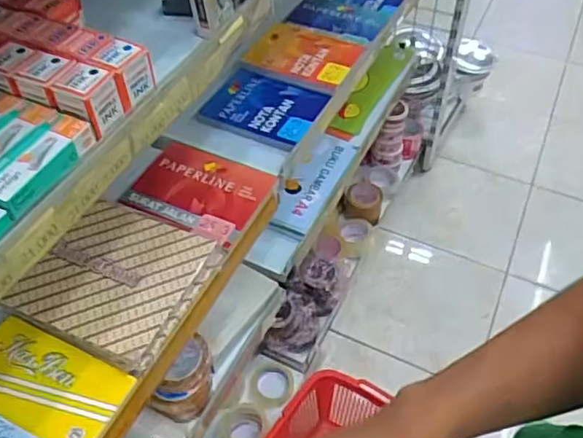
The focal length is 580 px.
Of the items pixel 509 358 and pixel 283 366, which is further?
pixel 283 366

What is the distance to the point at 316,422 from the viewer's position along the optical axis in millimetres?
1390

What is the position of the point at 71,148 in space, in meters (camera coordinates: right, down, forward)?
(-0.176, -0.056, 0.458)

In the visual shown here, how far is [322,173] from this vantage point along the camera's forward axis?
1326 mm

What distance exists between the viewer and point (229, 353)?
1.042 metres

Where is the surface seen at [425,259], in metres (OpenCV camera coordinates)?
(0.406, 0.122, 1.776)

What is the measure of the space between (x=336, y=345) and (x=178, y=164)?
0.759 metres

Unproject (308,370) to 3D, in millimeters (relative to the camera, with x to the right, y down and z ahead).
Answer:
(40, 358, 1405)

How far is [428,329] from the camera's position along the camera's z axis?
157.1cm

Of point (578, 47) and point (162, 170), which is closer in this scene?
point (162, 170)

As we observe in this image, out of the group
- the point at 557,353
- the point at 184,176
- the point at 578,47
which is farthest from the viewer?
the point at 578,47

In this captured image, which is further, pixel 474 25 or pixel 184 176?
pixel 474 25

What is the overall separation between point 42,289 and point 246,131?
0.437 metres

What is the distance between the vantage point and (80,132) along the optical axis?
1.538ft

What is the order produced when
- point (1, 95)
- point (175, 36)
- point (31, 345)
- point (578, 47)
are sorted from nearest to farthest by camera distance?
point (1, 95) → point (175, 36) → point (31, 345) → point (578, 47)

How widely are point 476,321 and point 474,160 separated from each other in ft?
2.188

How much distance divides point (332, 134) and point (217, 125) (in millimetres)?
408

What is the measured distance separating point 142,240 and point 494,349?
529 mm

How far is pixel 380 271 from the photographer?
166.7 centimetres

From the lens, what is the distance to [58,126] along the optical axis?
1.546 feet

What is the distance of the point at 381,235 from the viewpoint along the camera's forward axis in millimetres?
1731

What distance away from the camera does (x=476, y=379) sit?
0.440 meters

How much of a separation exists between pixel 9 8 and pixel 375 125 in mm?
1058
